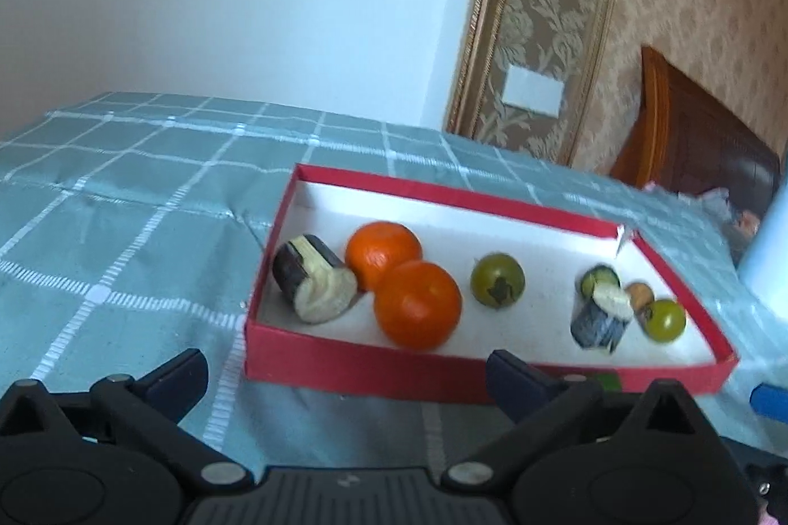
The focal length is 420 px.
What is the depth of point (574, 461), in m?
0.06
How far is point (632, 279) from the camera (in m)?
0.32
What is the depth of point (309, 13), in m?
0.74
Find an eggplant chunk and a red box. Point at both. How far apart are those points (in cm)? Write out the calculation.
Eggplant chunk: pixel (311, 283), depth ≈ 19.9 cm
Red box: pixel (359, 365), depth ≈ 16.5 cm
Offset in the image plane ≈ 3.8 cm
Depth offset = 19.9 − 16.5 = 3.4 cm
Total distance = √(offset in the image plane² + depth offset²) = √(3.8² + 3.4²) = 5.1 cm
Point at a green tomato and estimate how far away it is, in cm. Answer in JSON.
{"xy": [498, 280], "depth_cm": 23.5}
